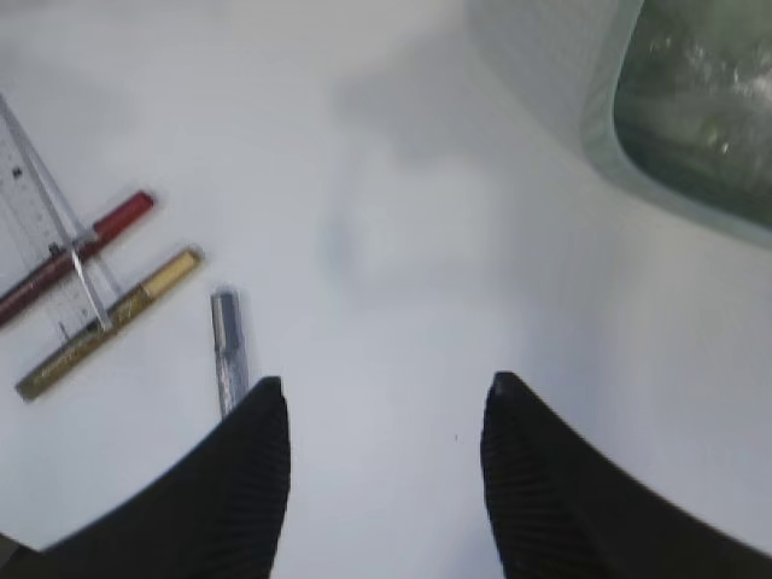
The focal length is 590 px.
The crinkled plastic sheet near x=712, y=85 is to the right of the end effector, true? Yes
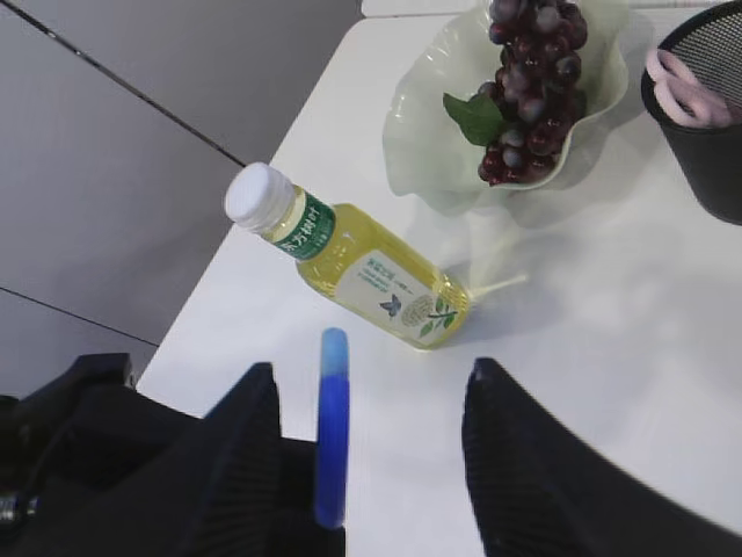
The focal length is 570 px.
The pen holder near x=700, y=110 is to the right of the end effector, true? Yes
